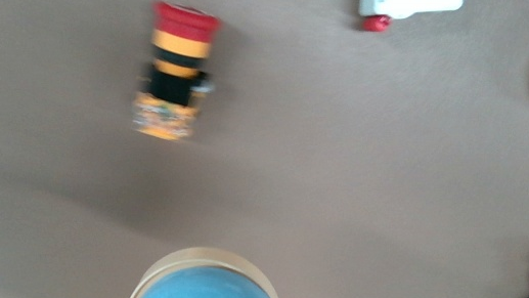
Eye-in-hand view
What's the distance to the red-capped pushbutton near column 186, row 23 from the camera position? about 21.7 cm
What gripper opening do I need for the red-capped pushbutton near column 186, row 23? about 1.6 cm
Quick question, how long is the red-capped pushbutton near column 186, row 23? about 3.4 cm
